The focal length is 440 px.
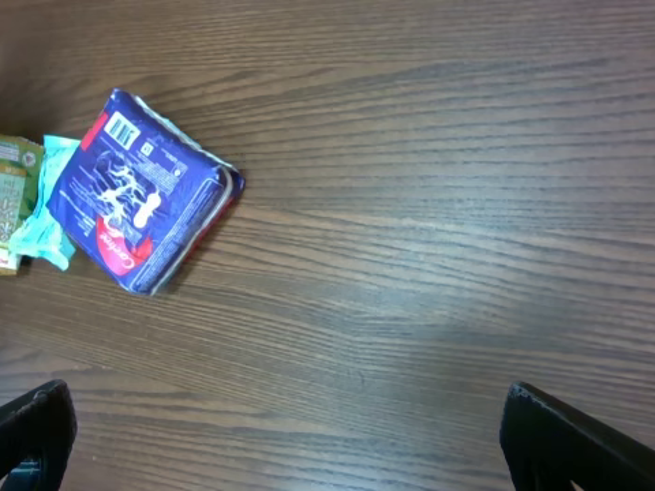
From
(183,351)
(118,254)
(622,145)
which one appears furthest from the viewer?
(183,351)

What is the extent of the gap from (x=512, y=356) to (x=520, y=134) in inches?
6.07

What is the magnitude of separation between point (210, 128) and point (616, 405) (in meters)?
0.36

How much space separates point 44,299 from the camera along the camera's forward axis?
1.382 feet

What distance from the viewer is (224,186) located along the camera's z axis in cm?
33.6

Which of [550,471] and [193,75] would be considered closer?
[550,471]

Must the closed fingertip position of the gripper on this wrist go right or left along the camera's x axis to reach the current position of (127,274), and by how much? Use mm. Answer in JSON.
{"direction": "left", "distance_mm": 147}

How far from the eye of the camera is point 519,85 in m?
0.33

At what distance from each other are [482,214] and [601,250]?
76 mm

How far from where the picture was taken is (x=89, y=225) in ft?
1.13

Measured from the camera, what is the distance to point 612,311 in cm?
30.0

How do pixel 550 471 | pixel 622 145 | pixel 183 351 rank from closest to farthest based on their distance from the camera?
pixel 550 471 < pixel 622 145 < pixel 183 351

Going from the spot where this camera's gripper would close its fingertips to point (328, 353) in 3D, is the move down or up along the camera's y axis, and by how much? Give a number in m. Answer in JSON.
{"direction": "down", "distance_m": 0.049}

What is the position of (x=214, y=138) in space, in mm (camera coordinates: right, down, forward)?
(-101, -95, 386)

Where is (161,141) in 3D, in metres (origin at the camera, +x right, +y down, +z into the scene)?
(-0.129, -0.081, 0.332)

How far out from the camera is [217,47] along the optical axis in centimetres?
39.4

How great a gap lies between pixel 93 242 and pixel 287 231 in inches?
6.21

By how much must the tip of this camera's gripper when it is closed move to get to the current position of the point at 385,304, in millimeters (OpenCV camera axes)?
(52, 10, 242)

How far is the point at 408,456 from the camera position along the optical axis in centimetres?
32.3

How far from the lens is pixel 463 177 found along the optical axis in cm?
33.1

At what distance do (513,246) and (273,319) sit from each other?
0.19 meters

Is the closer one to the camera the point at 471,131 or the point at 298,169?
the point at 471,131

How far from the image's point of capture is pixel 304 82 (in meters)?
0.37

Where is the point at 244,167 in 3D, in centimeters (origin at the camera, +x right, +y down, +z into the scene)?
(-7.2, -6.8, 37.6)

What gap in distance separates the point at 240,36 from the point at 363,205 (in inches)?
7.60

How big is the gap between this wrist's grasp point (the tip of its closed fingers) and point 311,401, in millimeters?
264
